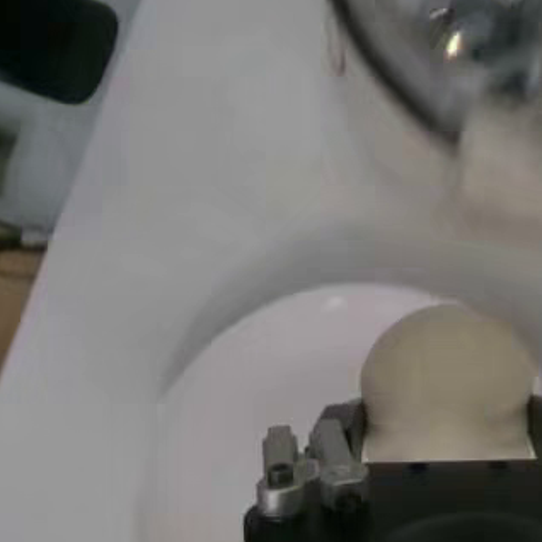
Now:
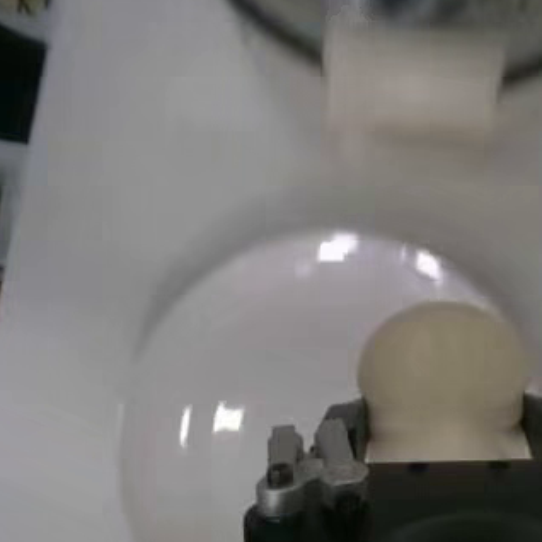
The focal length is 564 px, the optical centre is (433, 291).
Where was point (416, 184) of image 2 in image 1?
[481, 243]
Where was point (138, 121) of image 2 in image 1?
[207, 131]
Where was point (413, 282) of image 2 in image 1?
hidden
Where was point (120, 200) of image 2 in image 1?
[174, 210]
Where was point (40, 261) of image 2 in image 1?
[79, 262]
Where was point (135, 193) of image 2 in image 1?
[192, 206]
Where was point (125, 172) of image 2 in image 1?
[184, 182]
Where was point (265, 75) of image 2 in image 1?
[345, 105]
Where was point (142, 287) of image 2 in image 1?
[184, 306]
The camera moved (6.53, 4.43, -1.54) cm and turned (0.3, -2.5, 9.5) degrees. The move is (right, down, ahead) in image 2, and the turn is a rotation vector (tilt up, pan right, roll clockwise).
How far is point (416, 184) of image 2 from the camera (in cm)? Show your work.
In image 1: (481, 243)
Lens distortion: small
Without the rotation = (481, 243) rotated by (-0.3, 2.5, -9.5) degrees = (497, 236)
Disparity in x = 497 - 416 = 81 px
Pixels from centre = 497 - 433 = 64 px
Depth = (focal length · move right - pixels from centre · move ahead) / disparity = (564 · 6.53 - 64 · (-1.54)) / 81 = (3682.92 - (-98.56)) / 81 = 3781.48 / 81 = 46.7 cm
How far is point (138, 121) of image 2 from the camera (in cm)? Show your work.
In image 1: (207, 131)
Lens distortion: small
Without the rotation = (207, 131) rotated by (-0.3, 2.5, -9.5) degrees = (213, 174)
Disparity in x = 213 - 138 = 75 px
Pixels from centre = 213 - 433 = -220 px
Depth = (focal length · move right - pixels from centre · move ahead) / disparity = (564 · 6.53 - (-220) · (-1.54)) / 75 = (3682.92 - 338.8) / 75 = 3344.12 / 75 = 44.6 cm
